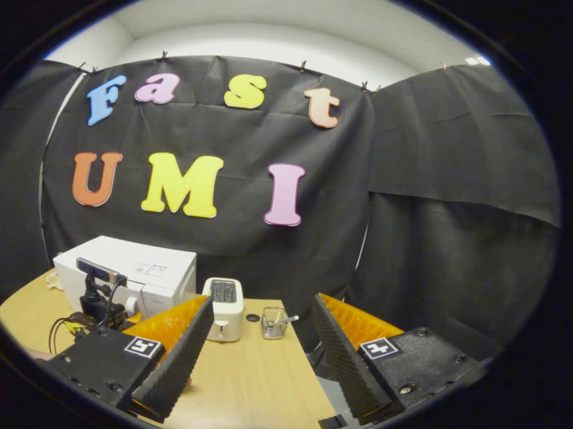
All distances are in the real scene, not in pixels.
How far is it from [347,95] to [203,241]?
1178 millimetres

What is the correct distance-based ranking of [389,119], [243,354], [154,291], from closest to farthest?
[154,291], [243,354], [389,119]

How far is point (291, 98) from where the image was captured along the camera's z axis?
861mm

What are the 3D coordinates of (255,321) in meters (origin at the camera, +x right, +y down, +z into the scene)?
(-0.100, 0.443, 0.628)

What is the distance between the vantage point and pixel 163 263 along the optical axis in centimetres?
47.5

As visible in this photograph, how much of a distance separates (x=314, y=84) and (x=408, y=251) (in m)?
1.05

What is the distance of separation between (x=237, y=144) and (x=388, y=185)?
2.406ft

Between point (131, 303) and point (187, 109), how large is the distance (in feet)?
2.99

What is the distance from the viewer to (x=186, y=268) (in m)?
0.50

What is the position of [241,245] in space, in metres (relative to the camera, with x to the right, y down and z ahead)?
(-0.197, 0.158, 0.854)

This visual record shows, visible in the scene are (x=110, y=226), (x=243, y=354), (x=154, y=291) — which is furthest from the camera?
(x=110, y=226)

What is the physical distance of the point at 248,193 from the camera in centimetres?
85.7

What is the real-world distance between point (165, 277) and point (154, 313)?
11.1 cm

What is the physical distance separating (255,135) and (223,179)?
0.911ft

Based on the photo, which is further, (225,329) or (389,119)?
(389,119)

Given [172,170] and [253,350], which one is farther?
[172,170]

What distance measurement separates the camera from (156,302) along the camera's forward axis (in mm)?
329

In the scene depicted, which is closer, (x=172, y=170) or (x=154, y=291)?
(x=154, y=291)

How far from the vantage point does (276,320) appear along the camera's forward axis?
22.16 inches

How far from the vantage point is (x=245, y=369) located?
14.54 inches

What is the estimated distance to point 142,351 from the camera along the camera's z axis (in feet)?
0.15

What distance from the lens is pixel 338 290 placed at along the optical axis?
1.04 m

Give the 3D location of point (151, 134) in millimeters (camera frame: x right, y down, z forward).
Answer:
(-601, -433, 695)
